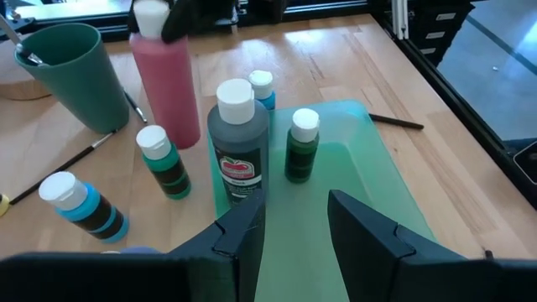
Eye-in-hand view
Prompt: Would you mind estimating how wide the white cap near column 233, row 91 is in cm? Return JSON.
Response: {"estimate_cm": 2.5}

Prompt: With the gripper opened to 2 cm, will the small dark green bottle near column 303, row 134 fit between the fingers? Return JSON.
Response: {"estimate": false}

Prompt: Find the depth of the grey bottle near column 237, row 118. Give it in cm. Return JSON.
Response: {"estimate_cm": 20.0}

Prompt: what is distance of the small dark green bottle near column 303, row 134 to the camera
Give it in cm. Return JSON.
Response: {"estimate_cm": 26.7}

